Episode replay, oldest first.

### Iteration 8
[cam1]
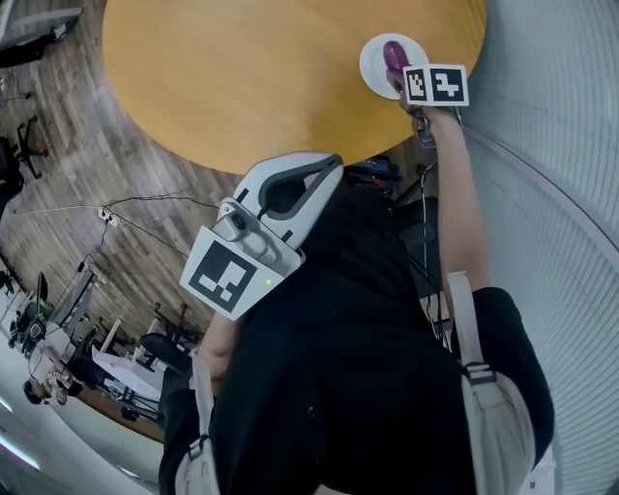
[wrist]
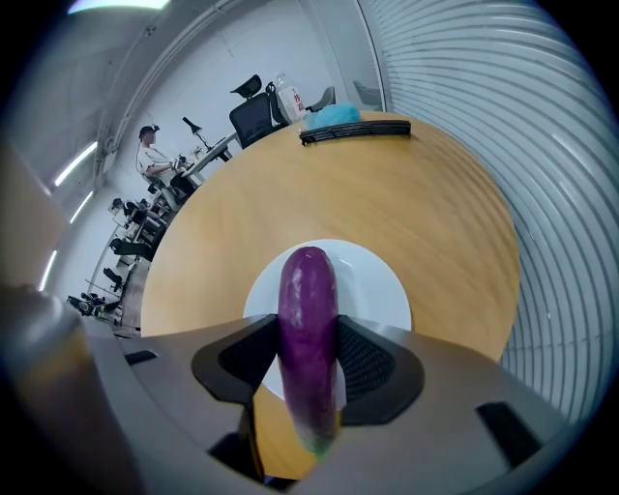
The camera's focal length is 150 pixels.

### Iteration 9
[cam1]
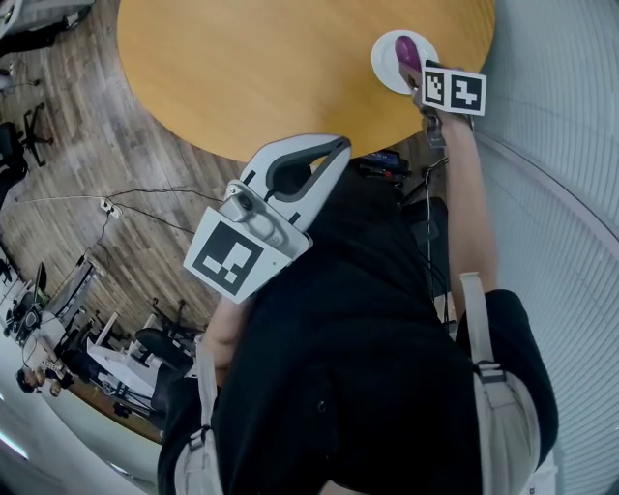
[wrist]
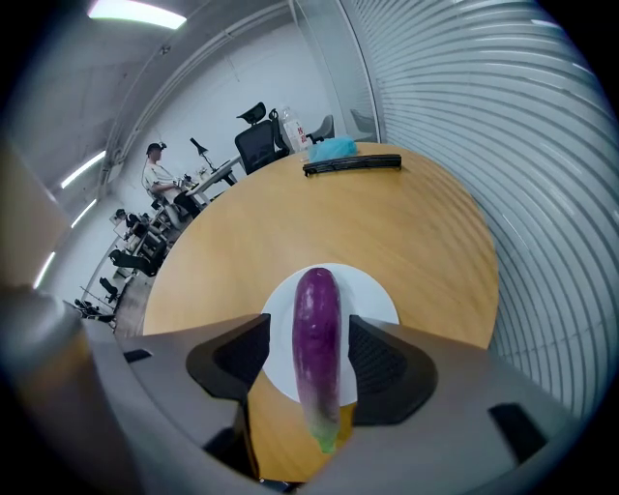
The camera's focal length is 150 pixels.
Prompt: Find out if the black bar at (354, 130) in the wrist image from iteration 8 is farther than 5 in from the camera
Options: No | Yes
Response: Yes

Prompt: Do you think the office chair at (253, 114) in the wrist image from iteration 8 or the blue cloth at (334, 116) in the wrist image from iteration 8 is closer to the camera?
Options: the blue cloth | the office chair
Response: the blue cloth

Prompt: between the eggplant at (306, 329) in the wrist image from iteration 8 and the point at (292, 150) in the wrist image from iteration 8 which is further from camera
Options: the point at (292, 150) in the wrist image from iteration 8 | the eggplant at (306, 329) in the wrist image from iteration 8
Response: the point at (292, 150) in the wrist image from iteration 8

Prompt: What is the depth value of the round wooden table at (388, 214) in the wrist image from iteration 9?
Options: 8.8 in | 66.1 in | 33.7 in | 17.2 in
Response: 8.8 in

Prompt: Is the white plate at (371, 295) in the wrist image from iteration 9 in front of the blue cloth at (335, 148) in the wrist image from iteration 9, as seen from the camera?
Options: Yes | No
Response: Yes

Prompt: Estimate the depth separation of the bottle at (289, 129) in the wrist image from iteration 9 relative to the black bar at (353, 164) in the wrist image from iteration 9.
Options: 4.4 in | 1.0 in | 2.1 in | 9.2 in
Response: 4.4 in

